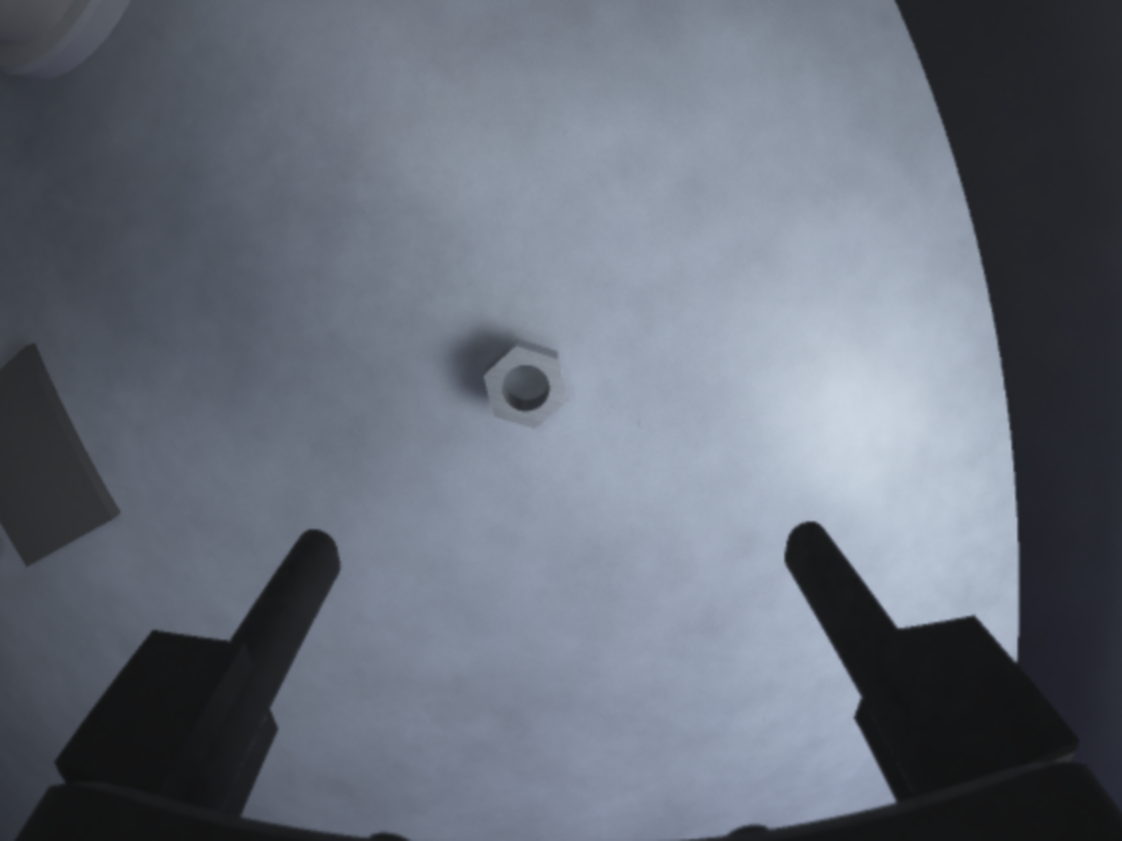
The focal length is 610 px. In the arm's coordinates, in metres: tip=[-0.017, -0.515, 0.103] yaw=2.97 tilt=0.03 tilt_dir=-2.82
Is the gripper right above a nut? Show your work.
Nut: pixel (516, 405)
Spot straight below the gripper: (553, 418)
Error right in the picture: about -0.013 m
Error up in the picture: about 0.009 m
Picture right, in the arm's axes = (cos(yaw), sin(yaw)) = (cos(2.97), sin(2.97)) = (-0.985, 0.171)
Picture up, in the arm's axes = (-sin(yaw), cos(yaw)) = (-0.171, -0.985)
Move = error right * picture right + error up * picture up = -0.013 * (-0.985, 0.171) + 0.009 * (-0.171, -0.985) = (0.011, -0.011) m
New position = tip + move = (-0.017, -0.515) + (0.011, -0.011) = (-0.006, -0.526) m
Distance to move = sqrt(0.011^2 + (-0.011)^2) = 0.016 m
Lined up (within 0.02 m)? 0.016 < 0.02, so yes
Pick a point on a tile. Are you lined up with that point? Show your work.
Tile: pixel (32, 458)
Spot straight below the gripper: (553, 418)
Error right in the picture: about -0.248 m
Error up in the picture: about -0.010 m
Picture right, in the arm's axes = (cos(yaw), sin(yaw)) = (cos(2.97), sin(2.97)) = (-0.985, 0.171)
Picture up, in the arm's axes = (-sin(yaw), cos(yaw)) = (-0.171, -0.985)
Move = error right * picture right + error up * picture up = -0.248 * (-0.985, 0.171) + (-0.010) * (-0.171, -0.985) = (0.246, -0.033) m
New position = tip + move = (-0.017, -0.515) + (0.246, -0.033) = (0.229, -0.548) m
Distance to move = sqrt(0.246^2 + (-0.033)^2) = 0.248 m
Lined up (within 0.02 m)? 0.248 >= 0.02, so no
